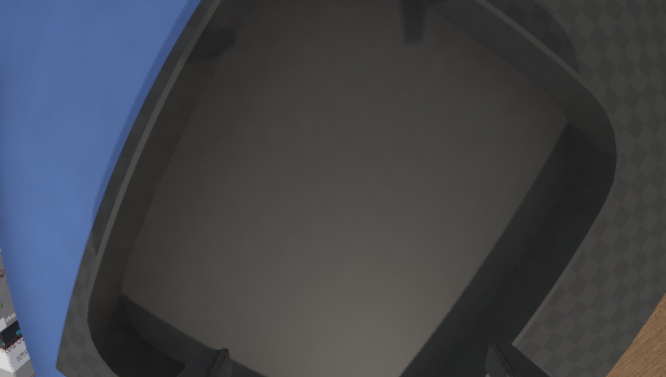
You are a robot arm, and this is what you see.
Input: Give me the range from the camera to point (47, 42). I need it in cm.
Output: I'd estimate 18.6 cm.
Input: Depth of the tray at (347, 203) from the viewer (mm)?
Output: Roughly 195 mm.
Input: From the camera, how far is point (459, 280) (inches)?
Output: 7.9 in or so.
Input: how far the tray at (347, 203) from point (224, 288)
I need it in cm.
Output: My estimate is 8.2 cm.
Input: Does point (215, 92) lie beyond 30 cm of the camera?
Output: Nope
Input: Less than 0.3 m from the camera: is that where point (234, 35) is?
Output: Yep
